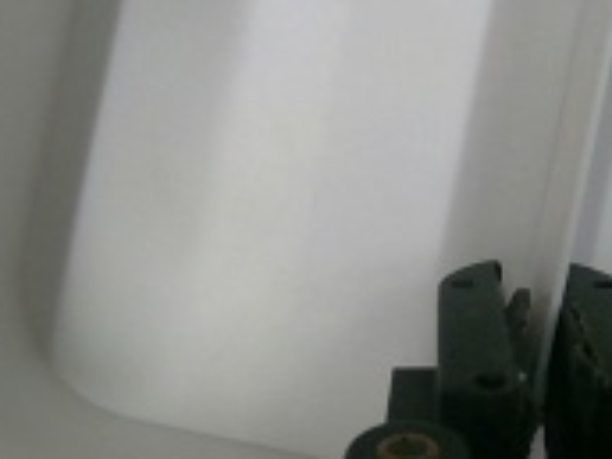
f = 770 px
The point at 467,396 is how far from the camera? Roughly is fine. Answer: approx. 0.08 m
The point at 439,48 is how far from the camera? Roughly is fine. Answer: approx. 0.13 m
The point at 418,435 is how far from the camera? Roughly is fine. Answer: approx. 0.07 m
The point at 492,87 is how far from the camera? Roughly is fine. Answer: approx. 0.13 m
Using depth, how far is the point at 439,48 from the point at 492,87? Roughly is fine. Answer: approx. 0.01 m
